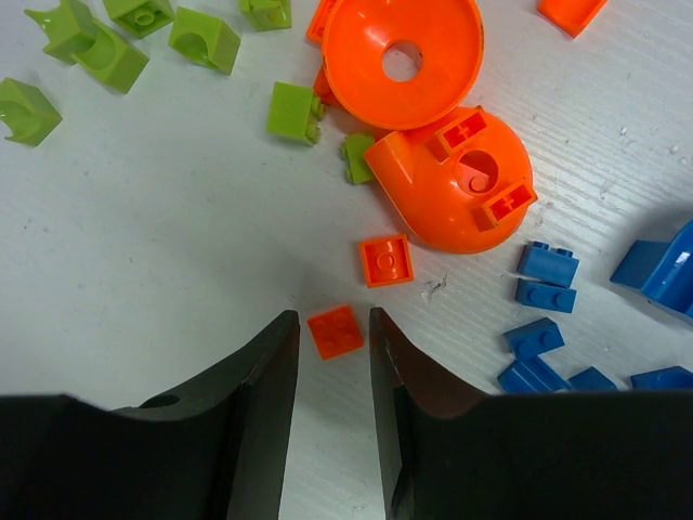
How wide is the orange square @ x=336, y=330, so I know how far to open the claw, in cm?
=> 1.6 centimeters
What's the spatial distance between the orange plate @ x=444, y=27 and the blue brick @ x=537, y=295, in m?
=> 0.087 meters
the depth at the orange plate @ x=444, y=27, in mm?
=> 127 millimeters
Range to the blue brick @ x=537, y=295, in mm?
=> 135 millimeters
